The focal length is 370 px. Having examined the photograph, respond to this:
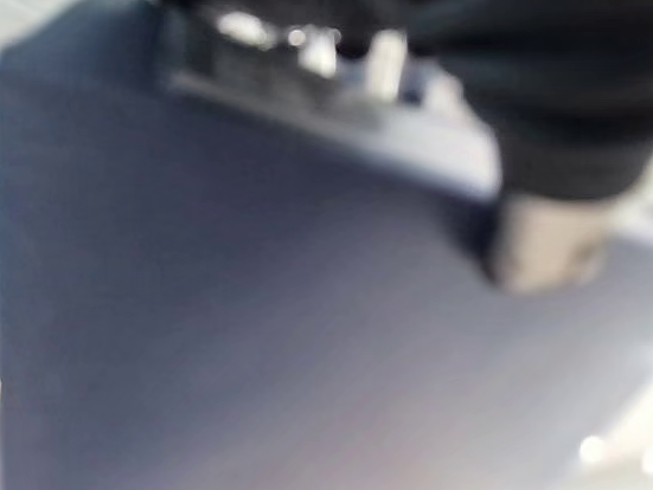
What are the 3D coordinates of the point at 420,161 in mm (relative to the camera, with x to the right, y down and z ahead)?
(22, -19, 88)

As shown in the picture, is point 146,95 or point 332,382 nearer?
point 146,95

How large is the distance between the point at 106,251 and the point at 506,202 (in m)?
0.096

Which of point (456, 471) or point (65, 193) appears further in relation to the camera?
point (456, 471)

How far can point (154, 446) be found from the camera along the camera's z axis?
12.1cm

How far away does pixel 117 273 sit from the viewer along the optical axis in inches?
3.73

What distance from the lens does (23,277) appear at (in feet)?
0.308

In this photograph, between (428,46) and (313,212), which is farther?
(313,212)

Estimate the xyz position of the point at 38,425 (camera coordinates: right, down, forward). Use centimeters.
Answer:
(-9.3, 5.9, 11.5)

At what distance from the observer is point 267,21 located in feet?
0.325

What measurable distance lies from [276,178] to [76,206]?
0.047 metres

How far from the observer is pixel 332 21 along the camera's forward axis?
3.52 inches

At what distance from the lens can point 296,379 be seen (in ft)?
0.366

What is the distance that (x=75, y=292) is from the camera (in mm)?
96

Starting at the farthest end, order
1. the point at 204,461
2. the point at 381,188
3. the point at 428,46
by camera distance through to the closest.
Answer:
1. the point at 204,461
2. the point at 381,188
3. the point at 428,46

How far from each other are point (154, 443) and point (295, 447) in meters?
0.047

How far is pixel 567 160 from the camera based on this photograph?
67mm

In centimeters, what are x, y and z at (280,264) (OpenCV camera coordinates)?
(-1.2, 0.5, 9.5)

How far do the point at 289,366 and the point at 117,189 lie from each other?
66 millimetres

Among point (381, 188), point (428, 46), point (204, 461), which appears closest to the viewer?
point (428, 46)

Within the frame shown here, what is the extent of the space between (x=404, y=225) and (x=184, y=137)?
54 mm

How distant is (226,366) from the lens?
0.108 metres

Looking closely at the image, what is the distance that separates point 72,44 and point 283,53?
0.051 metres
